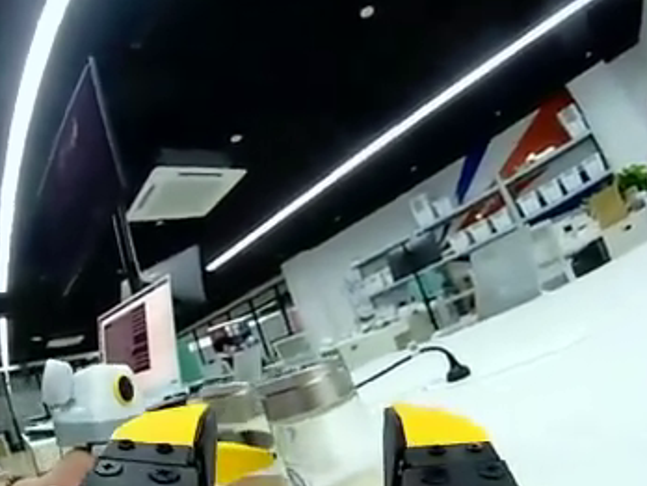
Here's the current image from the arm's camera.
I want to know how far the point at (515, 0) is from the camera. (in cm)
257 centimeters, roughly.
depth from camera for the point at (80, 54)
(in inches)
Approximately 68 inches.
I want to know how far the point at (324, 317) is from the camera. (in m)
The camera is 5.62 meters from the point at (324, 317).
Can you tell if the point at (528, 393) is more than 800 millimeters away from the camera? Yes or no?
No.
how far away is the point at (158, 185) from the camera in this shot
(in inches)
Depth: 124 inches.
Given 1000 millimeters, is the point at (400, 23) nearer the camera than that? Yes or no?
No.
